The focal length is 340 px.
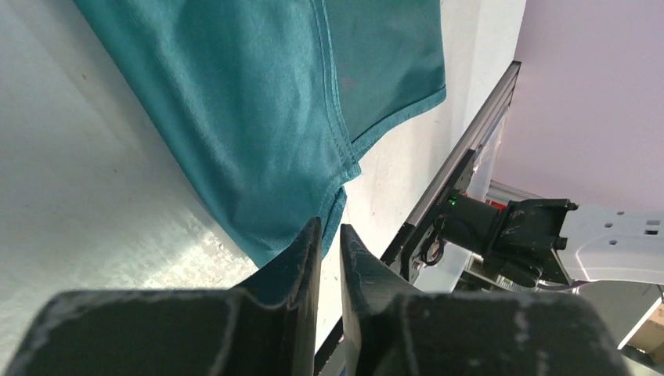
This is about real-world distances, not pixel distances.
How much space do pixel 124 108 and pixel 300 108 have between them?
0.239 feet

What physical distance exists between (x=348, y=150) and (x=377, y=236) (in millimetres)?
126

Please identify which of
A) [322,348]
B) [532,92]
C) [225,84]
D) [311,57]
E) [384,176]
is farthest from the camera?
[532,92]

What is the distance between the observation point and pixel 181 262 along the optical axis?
0.425 feet

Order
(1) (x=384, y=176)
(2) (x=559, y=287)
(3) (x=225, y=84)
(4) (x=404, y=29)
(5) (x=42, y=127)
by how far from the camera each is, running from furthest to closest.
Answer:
1. (2) (x=559, y=287)
2. (1) (x=384, y=176)
3. (4) (x=404, y=29)
4. (3) (x=225, y=84)
5. (5) (x=42, y=127)

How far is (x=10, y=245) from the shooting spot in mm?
84

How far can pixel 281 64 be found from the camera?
0.434 feet

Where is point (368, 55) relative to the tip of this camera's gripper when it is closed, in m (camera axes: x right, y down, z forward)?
(0.020, -0.090, 0.030)

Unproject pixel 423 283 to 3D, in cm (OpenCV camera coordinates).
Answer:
(12.7, 13.3, 47.5)

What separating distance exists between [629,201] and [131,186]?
0.779 m

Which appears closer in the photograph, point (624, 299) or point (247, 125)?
point (247, 125)

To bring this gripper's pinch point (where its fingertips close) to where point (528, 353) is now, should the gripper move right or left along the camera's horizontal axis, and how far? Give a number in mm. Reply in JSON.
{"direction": "right", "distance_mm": 19}

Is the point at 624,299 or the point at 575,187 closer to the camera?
the point at 575,187

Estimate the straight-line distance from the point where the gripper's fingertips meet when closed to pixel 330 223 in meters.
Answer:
0.049

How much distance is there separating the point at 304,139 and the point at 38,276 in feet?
0.352

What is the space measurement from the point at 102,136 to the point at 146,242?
0.131ft

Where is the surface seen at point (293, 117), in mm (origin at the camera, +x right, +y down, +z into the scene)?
(-18, -32, 149)

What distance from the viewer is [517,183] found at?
2.380 ft

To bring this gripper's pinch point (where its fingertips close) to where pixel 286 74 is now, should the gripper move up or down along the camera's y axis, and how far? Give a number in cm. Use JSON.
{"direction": "up", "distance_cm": 6.4}

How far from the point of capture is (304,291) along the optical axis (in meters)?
0.074

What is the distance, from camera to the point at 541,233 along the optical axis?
0.344m

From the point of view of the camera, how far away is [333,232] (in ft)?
0.671

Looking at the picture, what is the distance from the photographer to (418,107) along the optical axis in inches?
8.71

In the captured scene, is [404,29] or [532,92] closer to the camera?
[404,29]

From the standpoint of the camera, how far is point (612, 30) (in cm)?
46.1

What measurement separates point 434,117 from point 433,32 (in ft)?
0.380

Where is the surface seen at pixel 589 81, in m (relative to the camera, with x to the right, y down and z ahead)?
(0.398, -0.168, 0.519)
